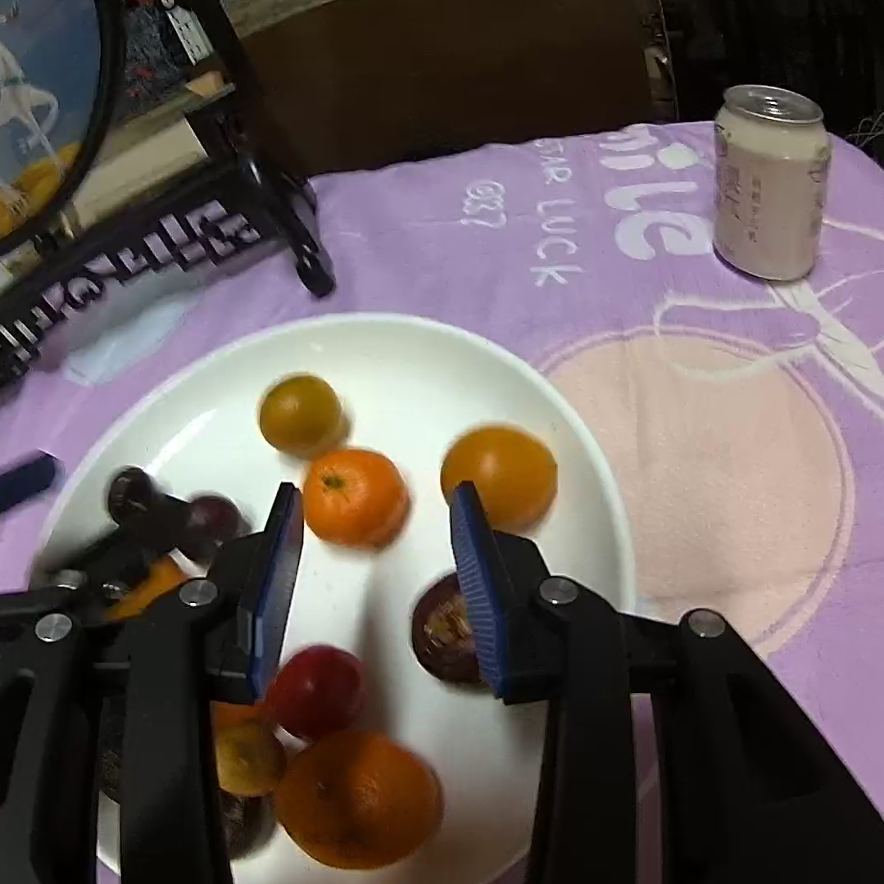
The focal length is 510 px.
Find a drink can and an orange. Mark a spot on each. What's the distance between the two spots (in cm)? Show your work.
Drink can: at (772, 139), depth ~ 15.6 cm
Orange: at (353, 494), depth ~ 17.0 cm
Offset across the image ~ 23.3 cm
Depth offset = 17.0 - 15.6 = 1.4 cm
Distance = sqrt(offset across the image**2 + depth offset**2) = sqrt(23.3**2 + 1.4**2) = 23.3 cm
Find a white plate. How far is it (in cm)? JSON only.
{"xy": [412, 383], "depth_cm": 21.6}
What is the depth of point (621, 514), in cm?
12.9
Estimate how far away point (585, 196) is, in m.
0.300
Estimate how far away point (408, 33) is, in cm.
77.4
